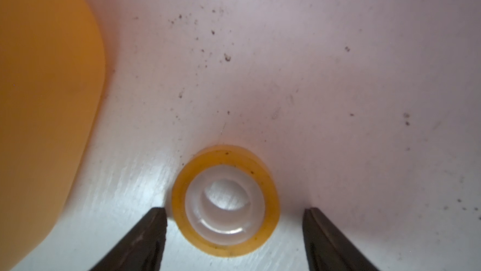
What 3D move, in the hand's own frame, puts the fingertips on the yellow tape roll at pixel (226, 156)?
0.007 m to the left, 0.032 m up, 0.007 m forward
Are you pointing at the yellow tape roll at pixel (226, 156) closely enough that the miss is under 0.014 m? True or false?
false
